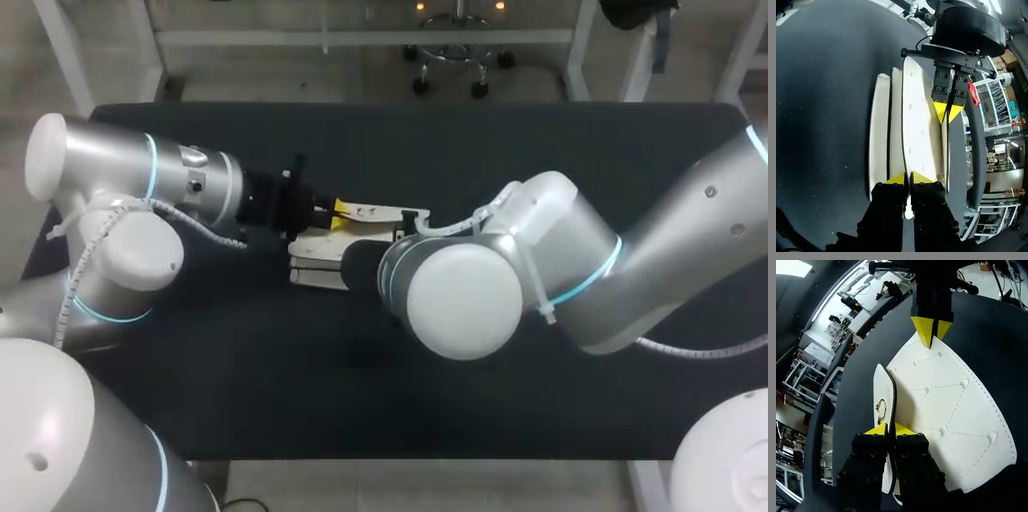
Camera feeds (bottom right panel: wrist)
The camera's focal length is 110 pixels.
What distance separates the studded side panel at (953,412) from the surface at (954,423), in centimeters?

0.8 cm.

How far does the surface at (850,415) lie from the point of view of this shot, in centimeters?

31.7 cm.

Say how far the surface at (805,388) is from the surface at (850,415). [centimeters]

358.1 cm.

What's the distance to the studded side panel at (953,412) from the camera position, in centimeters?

7.9 cm.

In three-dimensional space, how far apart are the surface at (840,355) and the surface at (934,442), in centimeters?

170.2 cm.

